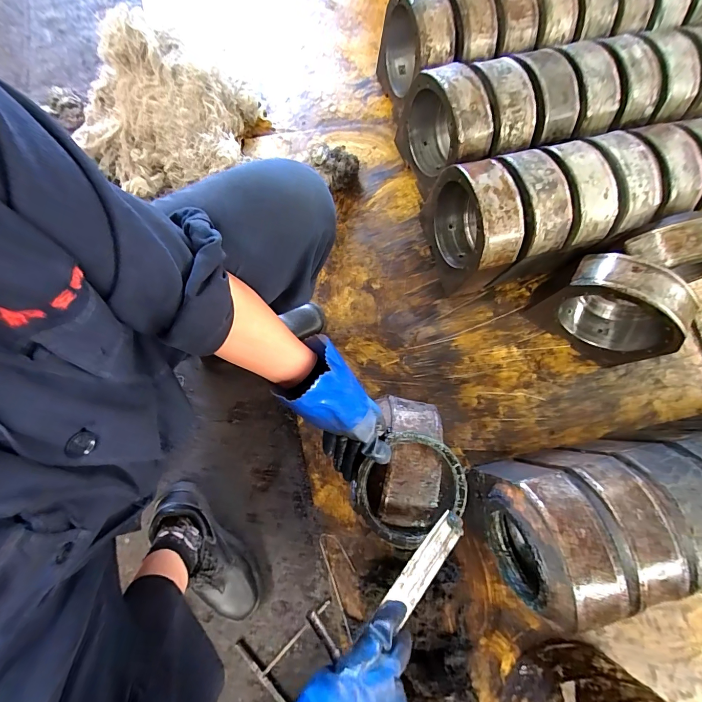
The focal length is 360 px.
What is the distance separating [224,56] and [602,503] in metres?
1.667

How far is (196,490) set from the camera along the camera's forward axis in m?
0.702

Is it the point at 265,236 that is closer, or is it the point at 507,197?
the point at 265,236

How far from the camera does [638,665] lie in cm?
73.2

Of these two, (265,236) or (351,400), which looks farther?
(351,400)

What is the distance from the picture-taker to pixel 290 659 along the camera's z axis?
0.684 meters

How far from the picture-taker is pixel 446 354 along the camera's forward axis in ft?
2.689

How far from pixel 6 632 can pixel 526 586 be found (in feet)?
2.268

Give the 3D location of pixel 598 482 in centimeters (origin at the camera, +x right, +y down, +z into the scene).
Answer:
(38.8, 20.5, 58.7)

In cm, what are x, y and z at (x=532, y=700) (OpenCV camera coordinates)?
(30.4, 58.8, 63.9)

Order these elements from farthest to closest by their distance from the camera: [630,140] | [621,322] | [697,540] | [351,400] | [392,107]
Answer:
[392,107] > [621,322] > [630,140] > [697,540] > [351,400]

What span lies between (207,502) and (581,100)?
3.675 ft

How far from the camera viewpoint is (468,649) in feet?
2.283

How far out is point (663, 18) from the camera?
81.3cm

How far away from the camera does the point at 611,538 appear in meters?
0.542

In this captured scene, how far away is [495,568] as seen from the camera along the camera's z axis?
73.8 cm

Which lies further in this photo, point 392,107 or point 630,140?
point 392,107

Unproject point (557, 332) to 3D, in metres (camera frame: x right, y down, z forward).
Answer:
(0.467, -0.045, 0.828)

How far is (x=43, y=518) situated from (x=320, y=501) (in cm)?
54.1

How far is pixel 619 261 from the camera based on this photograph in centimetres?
65.5

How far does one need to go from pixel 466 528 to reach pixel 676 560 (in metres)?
0.312

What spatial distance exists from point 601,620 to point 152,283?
2.331 ft

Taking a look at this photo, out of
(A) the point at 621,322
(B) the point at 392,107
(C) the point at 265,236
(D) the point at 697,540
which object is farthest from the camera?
(B) the point at 392,107
